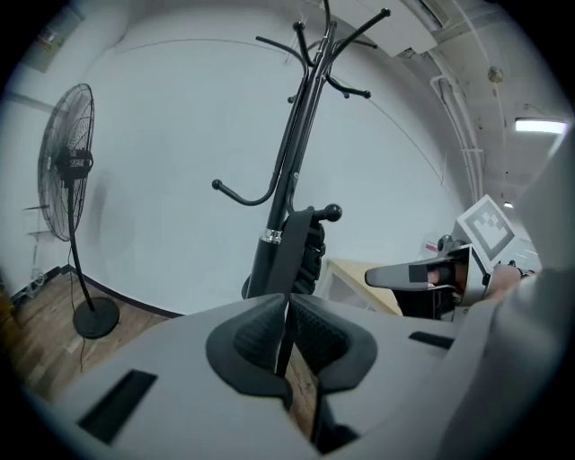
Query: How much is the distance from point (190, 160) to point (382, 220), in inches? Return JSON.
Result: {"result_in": 62.8}
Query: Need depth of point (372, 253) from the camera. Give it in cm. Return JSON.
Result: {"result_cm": 122.5}
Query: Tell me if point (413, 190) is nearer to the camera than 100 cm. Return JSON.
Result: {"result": false}
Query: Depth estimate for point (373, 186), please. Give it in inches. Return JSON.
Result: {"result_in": 41.2}
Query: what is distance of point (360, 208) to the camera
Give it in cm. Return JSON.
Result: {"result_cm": 105.0}
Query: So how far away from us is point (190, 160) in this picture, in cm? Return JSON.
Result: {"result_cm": 63.5}
